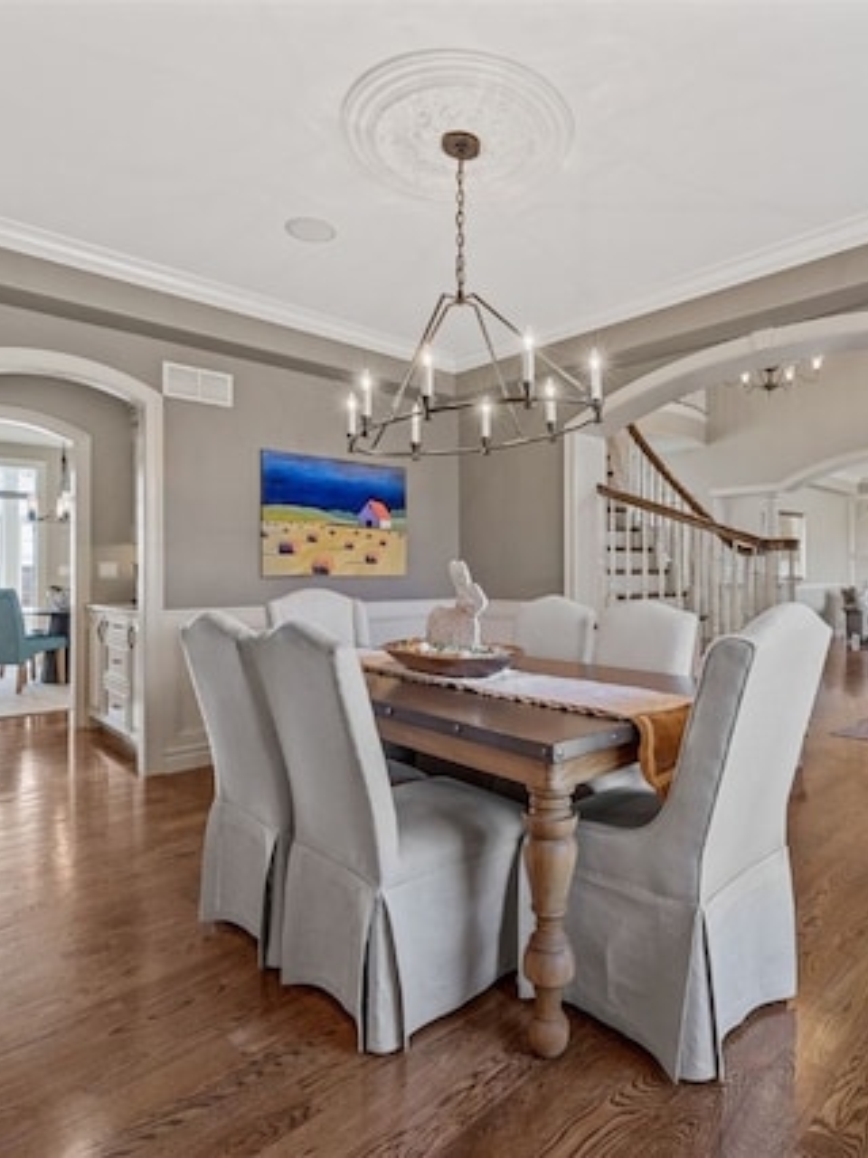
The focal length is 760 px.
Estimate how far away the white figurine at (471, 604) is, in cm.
280.9
